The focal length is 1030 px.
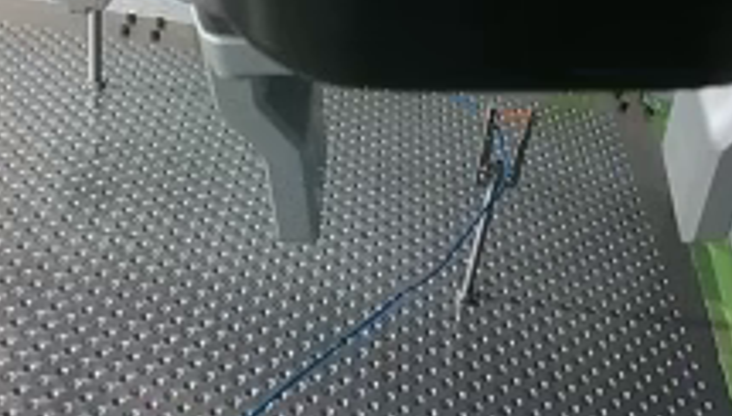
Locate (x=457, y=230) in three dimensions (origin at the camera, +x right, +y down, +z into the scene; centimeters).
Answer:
(7.7, 1.9, 86.5)

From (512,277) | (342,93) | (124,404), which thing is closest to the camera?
(124,404)

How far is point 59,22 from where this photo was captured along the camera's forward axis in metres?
1.066

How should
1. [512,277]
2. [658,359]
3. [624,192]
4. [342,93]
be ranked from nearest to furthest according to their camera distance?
[658,359] < [512,277] < [624,192] < [342,93]

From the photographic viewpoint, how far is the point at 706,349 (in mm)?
784

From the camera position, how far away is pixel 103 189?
84.2 centimetres

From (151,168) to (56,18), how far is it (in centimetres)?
28.4

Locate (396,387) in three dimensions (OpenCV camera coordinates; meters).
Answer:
(0.021, 0.121, 0.704)

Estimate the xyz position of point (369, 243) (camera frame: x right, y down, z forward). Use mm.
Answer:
(3, 29, 833)

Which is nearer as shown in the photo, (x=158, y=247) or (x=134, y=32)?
(x=158, y=247)

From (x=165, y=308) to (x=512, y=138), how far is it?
1.367 feet

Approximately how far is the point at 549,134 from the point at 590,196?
108mm

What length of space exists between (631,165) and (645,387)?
1.035ft

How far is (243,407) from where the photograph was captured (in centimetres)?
67.2

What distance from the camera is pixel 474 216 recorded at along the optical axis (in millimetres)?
888

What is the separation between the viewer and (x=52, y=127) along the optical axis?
0.903 m

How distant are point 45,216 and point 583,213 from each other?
1.483 ft

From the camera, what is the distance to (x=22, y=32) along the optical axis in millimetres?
1036

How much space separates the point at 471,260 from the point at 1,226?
0.350 metres

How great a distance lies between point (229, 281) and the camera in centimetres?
77.1

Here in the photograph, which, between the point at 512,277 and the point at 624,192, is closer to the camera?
the point at 512,277

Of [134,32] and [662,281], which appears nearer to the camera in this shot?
[662,281]

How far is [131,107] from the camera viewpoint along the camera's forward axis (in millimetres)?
950
